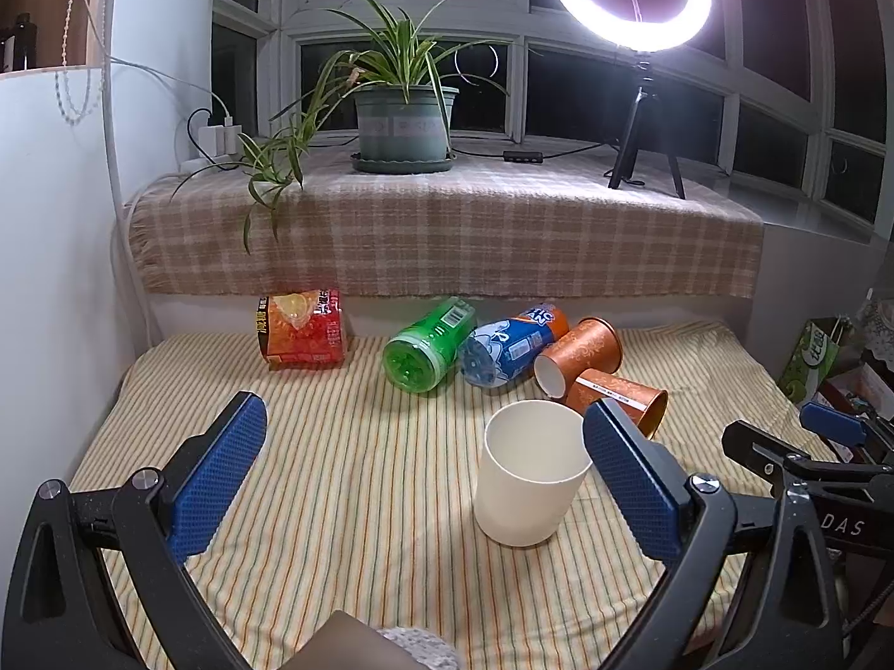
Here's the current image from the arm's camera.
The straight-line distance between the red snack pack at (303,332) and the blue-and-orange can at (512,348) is 22 cm.
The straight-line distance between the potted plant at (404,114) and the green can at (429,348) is 30 cm.
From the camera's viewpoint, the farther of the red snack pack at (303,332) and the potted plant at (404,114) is the potted plant.
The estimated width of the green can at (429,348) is 6 cm.
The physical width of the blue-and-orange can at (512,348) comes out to 6 cm.
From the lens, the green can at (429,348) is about 38 cm away.
